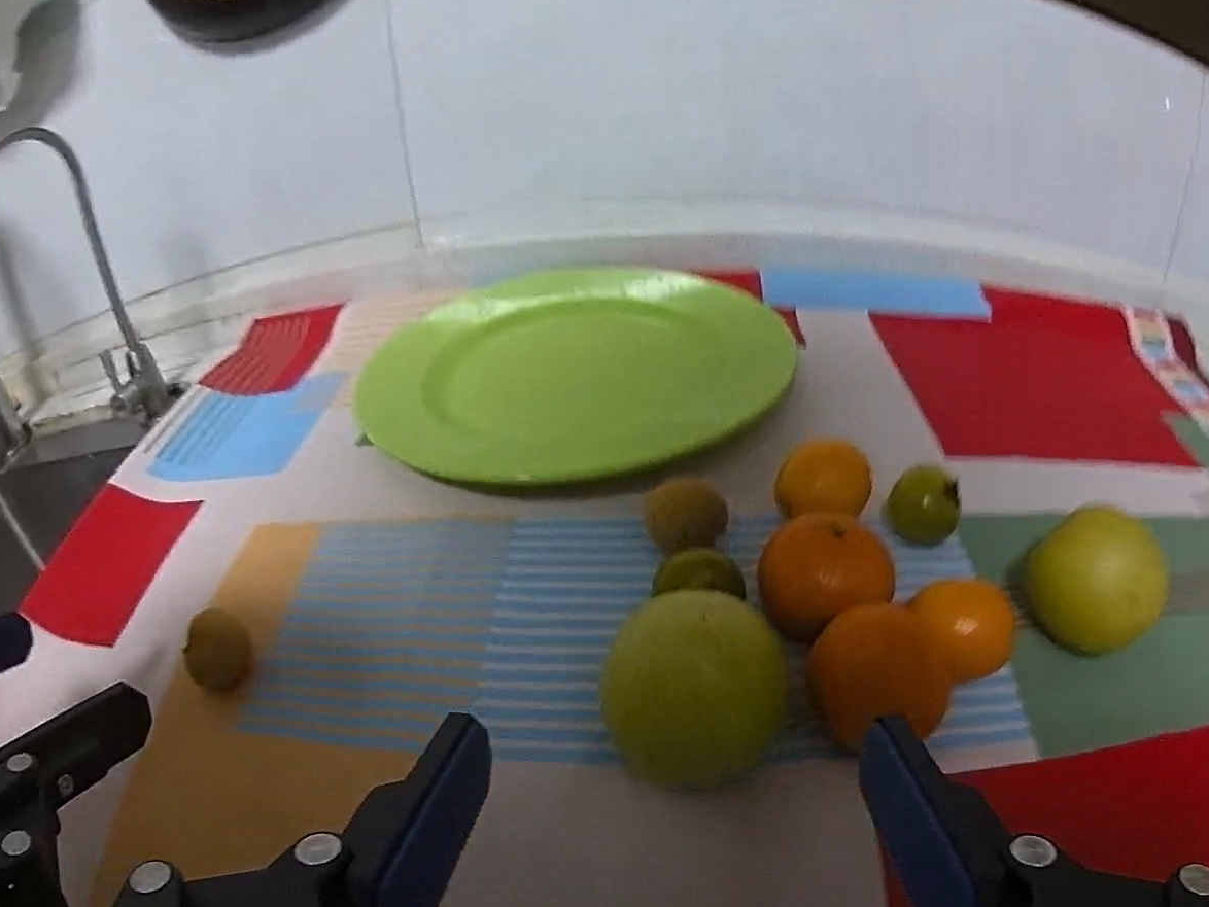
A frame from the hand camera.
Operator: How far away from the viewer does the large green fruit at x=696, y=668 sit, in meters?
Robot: 0.14 m
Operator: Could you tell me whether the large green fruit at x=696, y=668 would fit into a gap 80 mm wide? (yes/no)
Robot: yes
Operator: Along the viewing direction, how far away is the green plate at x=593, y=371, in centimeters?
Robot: 31 cm
